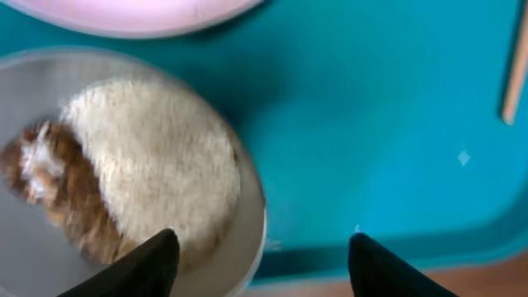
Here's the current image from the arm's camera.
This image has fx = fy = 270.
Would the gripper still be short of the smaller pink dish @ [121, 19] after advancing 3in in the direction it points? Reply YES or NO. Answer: NO
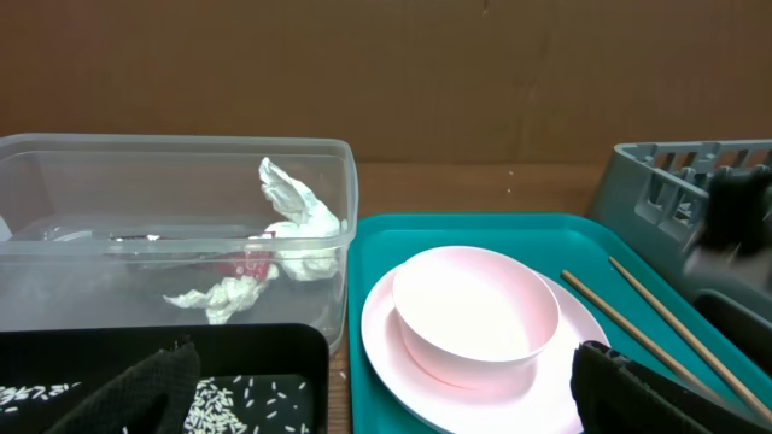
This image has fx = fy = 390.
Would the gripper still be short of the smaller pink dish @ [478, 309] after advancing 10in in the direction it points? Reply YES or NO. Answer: NO
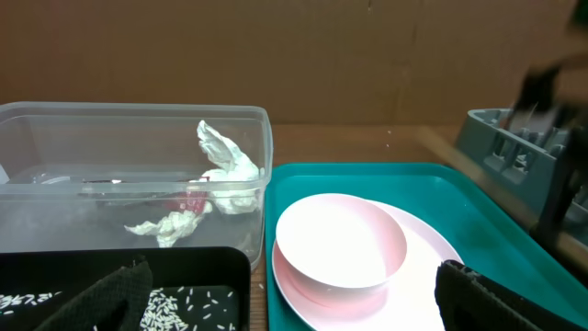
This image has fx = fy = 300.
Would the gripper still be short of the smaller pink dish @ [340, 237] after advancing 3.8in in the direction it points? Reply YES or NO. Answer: YES
